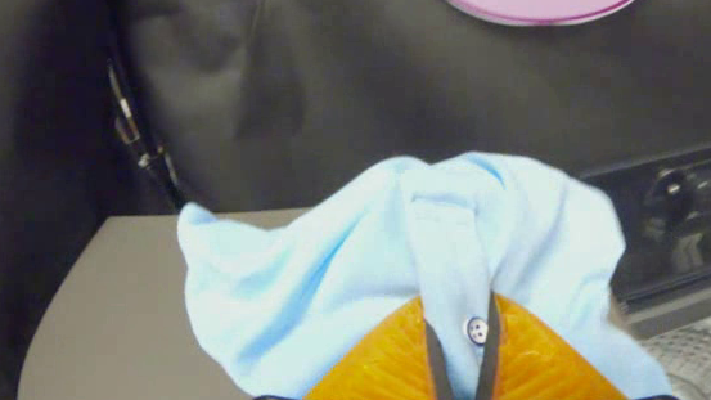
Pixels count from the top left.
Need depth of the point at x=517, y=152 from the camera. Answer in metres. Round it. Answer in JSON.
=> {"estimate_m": 0.56}
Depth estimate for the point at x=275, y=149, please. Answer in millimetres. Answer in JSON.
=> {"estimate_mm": 588}
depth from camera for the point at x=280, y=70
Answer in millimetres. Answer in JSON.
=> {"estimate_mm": 505}
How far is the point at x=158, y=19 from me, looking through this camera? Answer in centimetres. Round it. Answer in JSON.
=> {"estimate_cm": 47}
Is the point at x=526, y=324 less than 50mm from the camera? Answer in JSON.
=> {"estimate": false}
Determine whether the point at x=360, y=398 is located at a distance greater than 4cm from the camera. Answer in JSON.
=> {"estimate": true}
